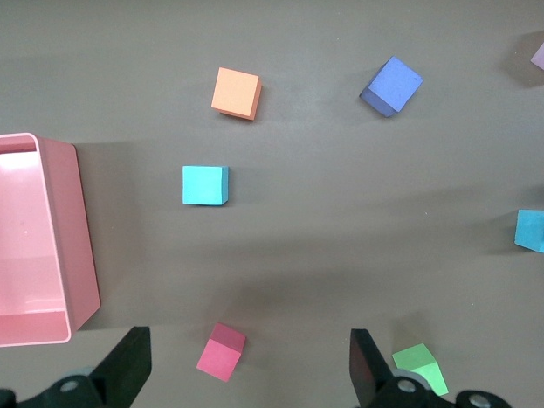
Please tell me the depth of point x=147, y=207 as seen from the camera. I'd estimate 0.592 m.
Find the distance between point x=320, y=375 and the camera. Its depth is about 0.618 m.
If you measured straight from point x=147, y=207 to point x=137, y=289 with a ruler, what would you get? About 0.152 m.
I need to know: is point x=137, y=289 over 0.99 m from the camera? nope
